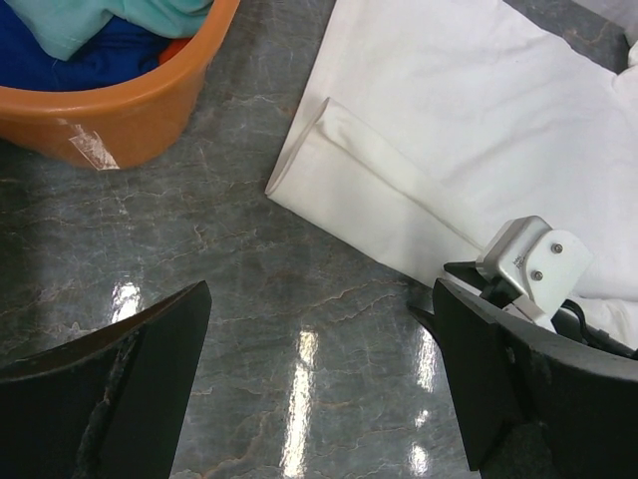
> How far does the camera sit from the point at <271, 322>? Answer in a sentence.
The camera is separated from the point at <271, 322> by 13.1in.
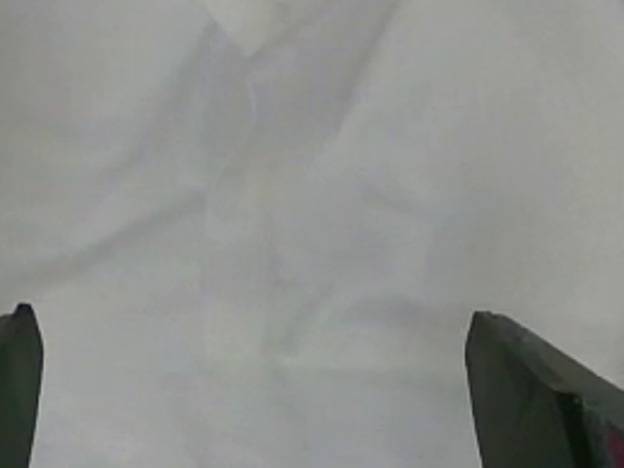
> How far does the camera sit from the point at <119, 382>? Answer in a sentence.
The camera is separated from the point at <119, 382> by 12.1in.
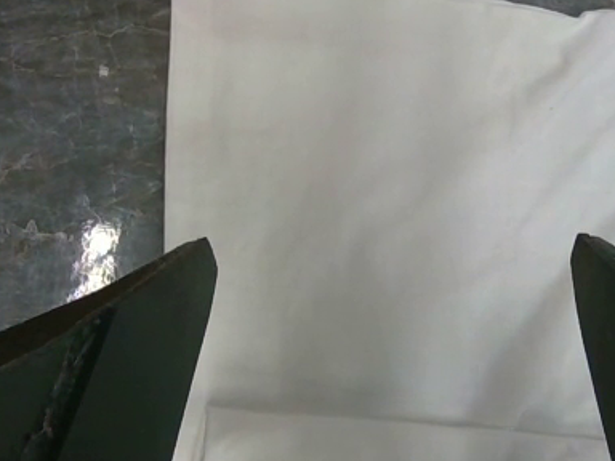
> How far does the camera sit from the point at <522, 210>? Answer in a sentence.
The camera is separated from the point at <522, 210> by 14.4in.
